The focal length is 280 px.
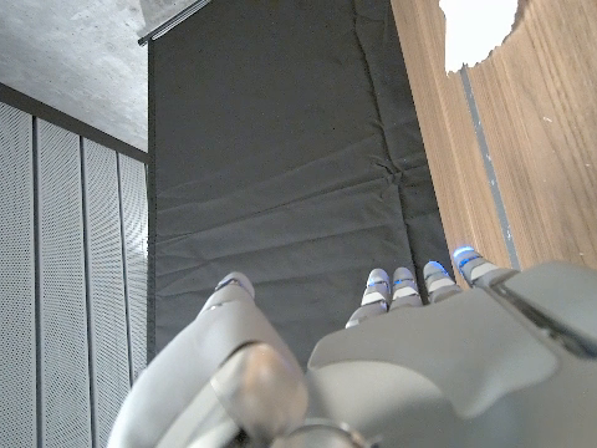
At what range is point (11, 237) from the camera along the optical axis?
119.9cm

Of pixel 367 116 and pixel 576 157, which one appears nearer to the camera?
pixel 576 157

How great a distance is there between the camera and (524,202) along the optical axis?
208 mm

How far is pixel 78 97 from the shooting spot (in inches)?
56.37

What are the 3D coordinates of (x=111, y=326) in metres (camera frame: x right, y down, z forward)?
(-0.904, 0.465, 1.429)

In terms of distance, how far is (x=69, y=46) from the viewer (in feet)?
3.881

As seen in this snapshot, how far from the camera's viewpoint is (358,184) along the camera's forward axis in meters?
0.675

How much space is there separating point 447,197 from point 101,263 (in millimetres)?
1625

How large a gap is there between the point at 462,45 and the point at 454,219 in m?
0.228

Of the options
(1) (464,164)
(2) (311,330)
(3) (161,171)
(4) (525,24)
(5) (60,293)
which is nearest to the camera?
(4) (525,24)

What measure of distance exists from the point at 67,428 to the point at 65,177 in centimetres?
100.8

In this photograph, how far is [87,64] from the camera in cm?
126.1

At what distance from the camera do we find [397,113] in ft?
2.162

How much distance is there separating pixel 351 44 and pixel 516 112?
65.2 centimetres

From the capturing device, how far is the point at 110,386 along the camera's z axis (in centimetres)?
133.3

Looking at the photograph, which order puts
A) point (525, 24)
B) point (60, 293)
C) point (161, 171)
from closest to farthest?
1. point (525, 24)
2. point (161, 171)
3. point (60, 293)

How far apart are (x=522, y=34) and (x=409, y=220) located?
0.457m

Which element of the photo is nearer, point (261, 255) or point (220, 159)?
point (261, 255)

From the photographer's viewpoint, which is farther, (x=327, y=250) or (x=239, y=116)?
(x=239, y=116)

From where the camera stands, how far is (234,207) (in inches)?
32.29

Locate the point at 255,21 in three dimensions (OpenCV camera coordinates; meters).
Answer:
(-0.127, -0.578, 0.908)

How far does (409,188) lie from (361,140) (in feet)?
0.556

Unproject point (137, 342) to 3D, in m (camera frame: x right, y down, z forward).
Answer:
(-0.836, 0.578, 1.519)
